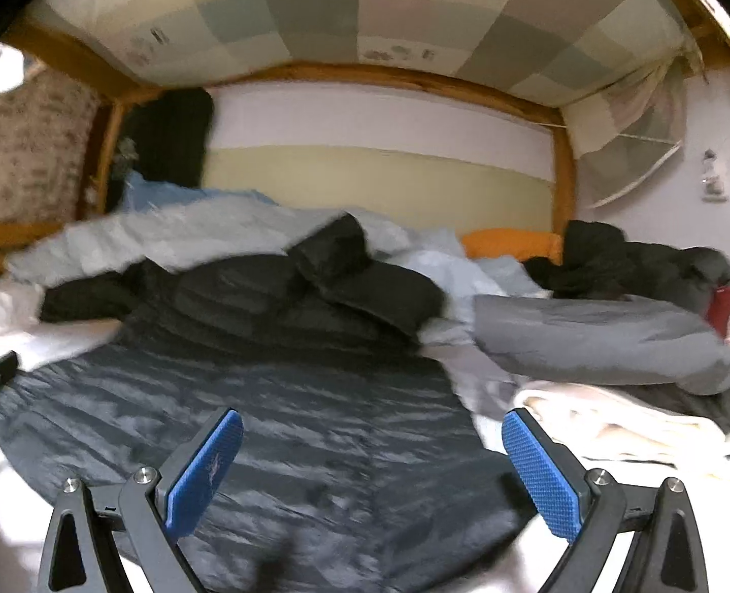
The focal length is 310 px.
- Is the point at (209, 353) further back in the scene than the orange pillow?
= no
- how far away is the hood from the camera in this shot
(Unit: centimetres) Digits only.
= 60.7
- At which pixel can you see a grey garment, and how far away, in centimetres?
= (601, 336), 20.9 cm
